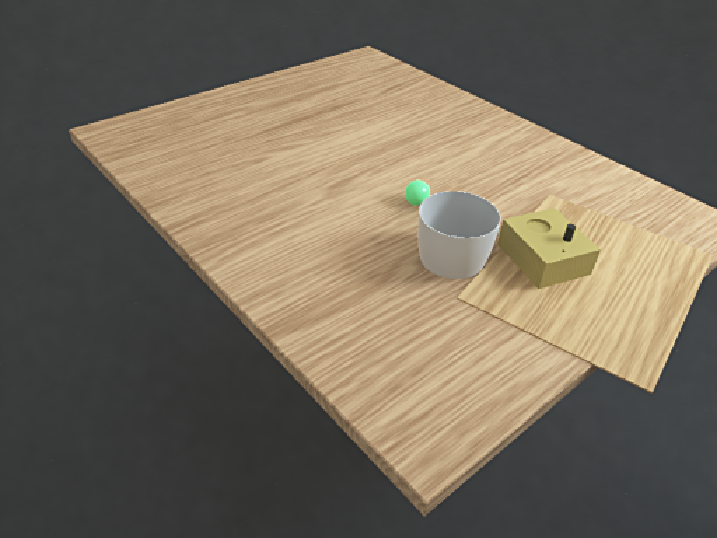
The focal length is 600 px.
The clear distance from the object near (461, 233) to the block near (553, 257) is 28 millimeters.
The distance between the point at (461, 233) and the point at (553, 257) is 155 millimeters.
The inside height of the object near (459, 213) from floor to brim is 78 millimeters.
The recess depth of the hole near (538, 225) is 6 millimeters.
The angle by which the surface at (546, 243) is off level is 0°.
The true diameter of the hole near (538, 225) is 37 millimeters.
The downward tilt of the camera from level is 41°.
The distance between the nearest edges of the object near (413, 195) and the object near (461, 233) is 79 millimeters.
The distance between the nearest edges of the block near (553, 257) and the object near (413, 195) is 143 millimeters.
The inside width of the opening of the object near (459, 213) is 115 millimeters.
